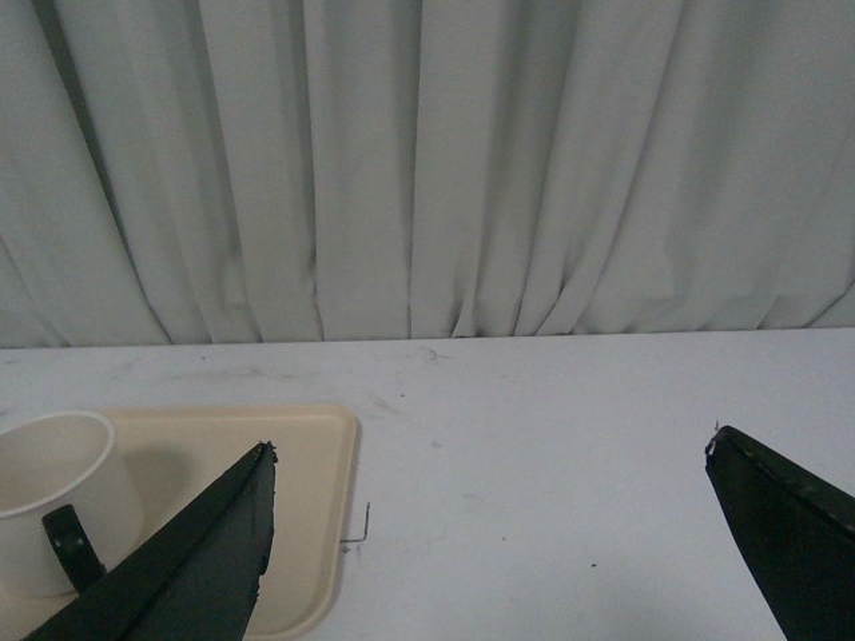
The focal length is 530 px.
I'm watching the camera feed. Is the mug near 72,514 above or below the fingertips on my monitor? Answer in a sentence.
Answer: In the image, the mug near 72,514 is below the fingertips.
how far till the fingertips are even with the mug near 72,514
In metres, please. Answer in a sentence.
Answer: The approach depth from the fingertips to the mug near 72,514 is about 0.141 metres.
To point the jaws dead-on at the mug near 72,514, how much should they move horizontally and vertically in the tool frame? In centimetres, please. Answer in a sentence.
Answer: Aligning the claw with the mug near 72,514 in the end effector's frame takes 22.2 centimetres to the left and 18.7 centimetres down.
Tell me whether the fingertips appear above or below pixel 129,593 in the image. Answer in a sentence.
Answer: The fingertips appear above pixel 129,593 in the image.
